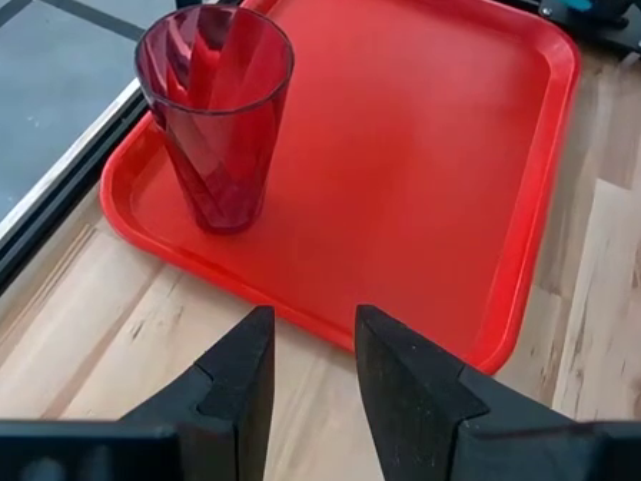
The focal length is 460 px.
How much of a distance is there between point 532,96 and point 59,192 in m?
0.482

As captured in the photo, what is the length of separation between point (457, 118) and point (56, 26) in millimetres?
1754

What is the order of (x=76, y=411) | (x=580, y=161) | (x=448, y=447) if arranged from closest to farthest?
(x=448, y=447)
(x=76, y=411)
(x=580, y=161)

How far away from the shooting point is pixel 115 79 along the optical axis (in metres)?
1.544

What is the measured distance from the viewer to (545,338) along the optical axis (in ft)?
1.257

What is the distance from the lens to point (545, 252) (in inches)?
16.67

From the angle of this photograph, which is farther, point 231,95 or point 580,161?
point 580,161

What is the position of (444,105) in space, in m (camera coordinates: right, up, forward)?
(0.126, 0.139, 0.493)

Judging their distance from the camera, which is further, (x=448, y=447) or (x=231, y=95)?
(x=231, y=95)

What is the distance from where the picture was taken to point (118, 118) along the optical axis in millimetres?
405

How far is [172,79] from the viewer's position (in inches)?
11.34

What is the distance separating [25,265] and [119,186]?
0.096 m

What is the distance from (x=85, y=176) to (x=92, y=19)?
166.9cm

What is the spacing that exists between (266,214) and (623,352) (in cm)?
30.8

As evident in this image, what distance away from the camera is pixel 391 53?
523 millimetres

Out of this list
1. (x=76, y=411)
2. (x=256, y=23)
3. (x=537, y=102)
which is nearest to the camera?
(x=256, y=23)

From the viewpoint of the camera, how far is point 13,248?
13.23 inches

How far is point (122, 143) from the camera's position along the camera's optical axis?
38.4cm

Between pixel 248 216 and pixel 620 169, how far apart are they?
0.374 metres

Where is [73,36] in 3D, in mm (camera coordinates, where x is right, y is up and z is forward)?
(-910, 752, 1629)

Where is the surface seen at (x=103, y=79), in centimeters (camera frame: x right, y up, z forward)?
(-75.0, 55.7, 153.9)

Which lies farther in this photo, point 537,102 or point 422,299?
point 537,102

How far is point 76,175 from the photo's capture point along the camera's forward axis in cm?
37.5
